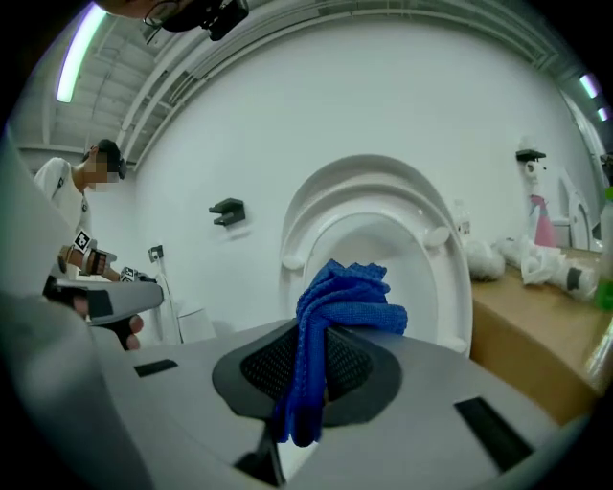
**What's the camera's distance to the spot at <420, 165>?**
18.3 in

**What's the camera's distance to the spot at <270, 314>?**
29.1 in

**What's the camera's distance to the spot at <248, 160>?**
27.5 in

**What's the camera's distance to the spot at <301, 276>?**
11.0 in

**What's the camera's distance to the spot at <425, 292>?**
9.2 in

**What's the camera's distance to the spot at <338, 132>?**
21.7 in

